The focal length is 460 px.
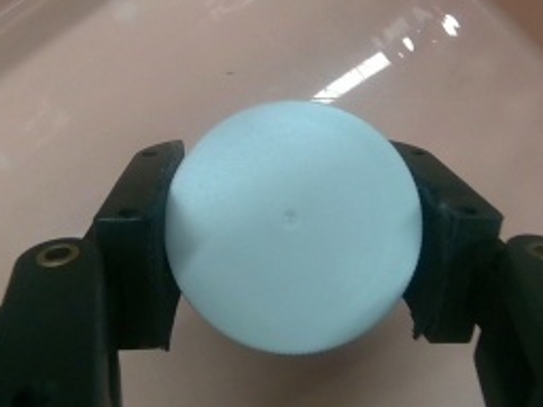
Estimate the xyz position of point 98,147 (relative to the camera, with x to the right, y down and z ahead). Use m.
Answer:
(-0.053, -0.017, 0.139)

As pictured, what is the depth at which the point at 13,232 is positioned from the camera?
0.445 ft

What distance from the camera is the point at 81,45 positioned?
0.482 feet

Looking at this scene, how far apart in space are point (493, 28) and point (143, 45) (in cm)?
10.4

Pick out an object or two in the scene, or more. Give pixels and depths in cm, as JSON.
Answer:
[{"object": "basket floor", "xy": [126, 62], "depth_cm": 14.4}]

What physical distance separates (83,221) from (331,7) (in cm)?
9.8

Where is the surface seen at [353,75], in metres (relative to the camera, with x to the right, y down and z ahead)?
(0.024, -0.037, 0.135)

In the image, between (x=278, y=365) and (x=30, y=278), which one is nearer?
(x=30, y=278)

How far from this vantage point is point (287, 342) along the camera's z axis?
7.2 centimetres

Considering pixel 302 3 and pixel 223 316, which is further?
pixel 302 3

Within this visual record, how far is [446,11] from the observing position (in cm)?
13.6

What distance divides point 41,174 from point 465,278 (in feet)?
0.40

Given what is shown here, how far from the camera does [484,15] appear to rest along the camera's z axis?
0.440 feet

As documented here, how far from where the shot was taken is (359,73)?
0.442 ft

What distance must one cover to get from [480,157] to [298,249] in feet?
0.26

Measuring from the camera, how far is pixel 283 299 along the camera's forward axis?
71mm

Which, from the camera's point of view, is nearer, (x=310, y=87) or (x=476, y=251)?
(x=476, y=251)

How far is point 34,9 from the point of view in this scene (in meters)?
0.15
